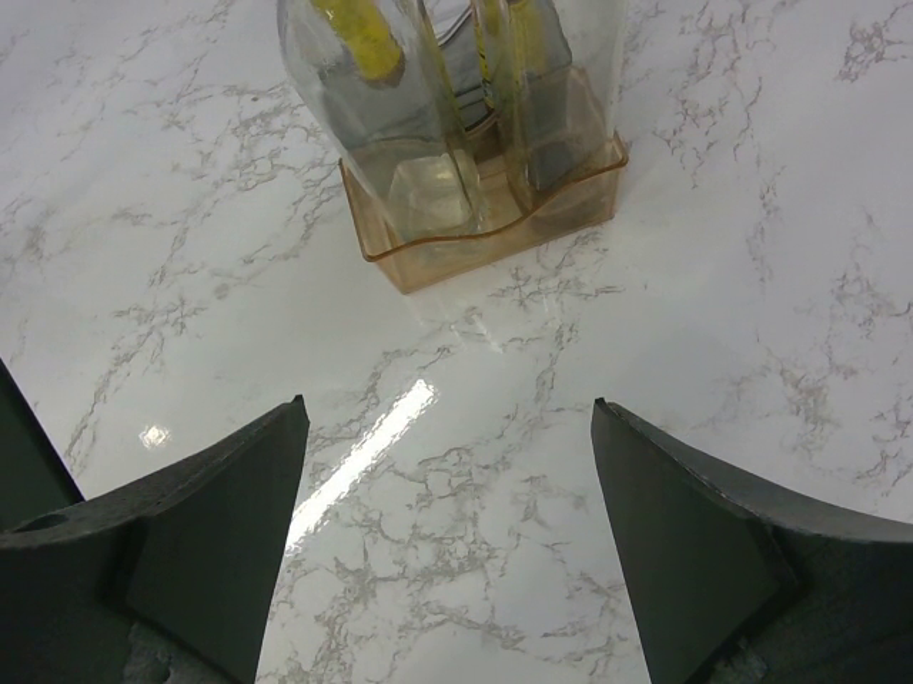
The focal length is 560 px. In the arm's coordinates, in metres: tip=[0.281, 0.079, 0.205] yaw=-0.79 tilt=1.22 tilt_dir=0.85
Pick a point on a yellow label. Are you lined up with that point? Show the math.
Yellow label: at (357, 20)
Spot straight below the gripper: (513, 489)
Offset right in the image ~ -0.038 m
Offset up in the image ~ 0.166 m
Image right, in the arm's axes = (cos(yaw), sin(yaw)) = (cos(-0.79), sin(-0.79)) = (0.704, -0.710)
Image up, in the arm's axes = (-sin(yaw), cos(yaw)) = (0.710, 0.704)
Move = offset right * image right + offset up * image up = -0.038 * (0.704, -0.710) + 0.166 * (0.710, 0.704) = (0.091, 0.144) m
Target = tip + move = (0.281, 0.079) + (0.091, 0.144) = (0.372, 0.223) m
Distance to move = sqrt(0.091**2 + 0.144**2) = 0.170 m
Lined up (within 0.02 m)? 0.170 >= 0.02, so no
